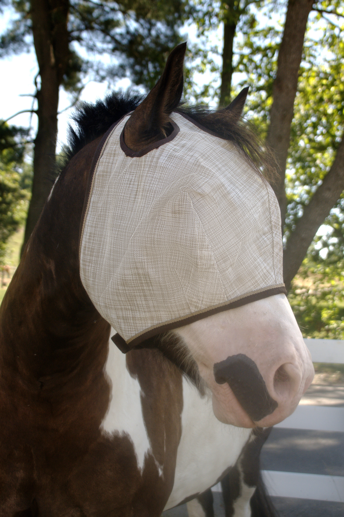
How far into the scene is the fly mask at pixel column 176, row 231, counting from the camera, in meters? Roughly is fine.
0.63 m
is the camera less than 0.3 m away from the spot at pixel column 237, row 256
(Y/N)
N
